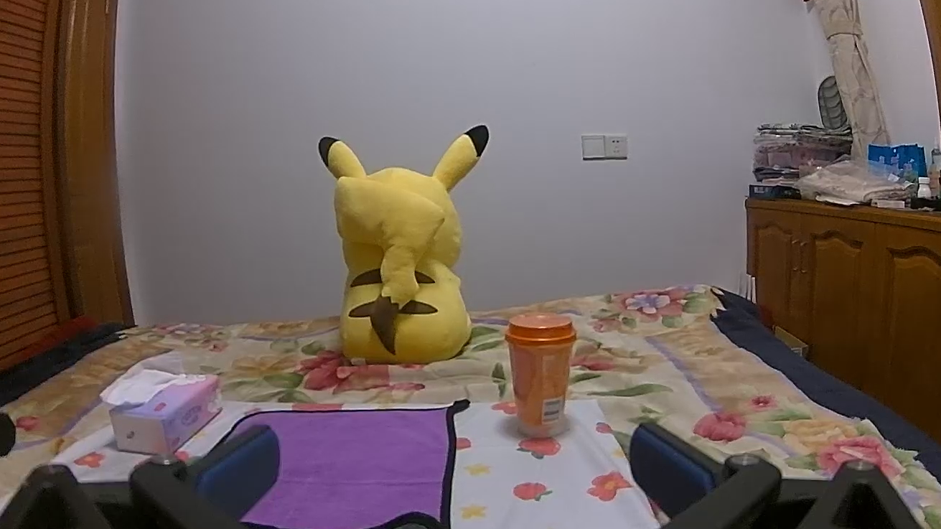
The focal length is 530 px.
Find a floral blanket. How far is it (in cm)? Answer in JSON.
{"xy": [652, 359], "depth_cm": 87.5}
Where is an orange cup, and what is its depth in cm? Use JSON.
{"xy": [540, 342], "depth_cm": 57.0}
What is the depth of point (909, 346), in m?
0.989
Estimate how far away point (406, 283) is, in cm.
88.9
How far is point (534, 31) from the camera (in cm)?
175.2
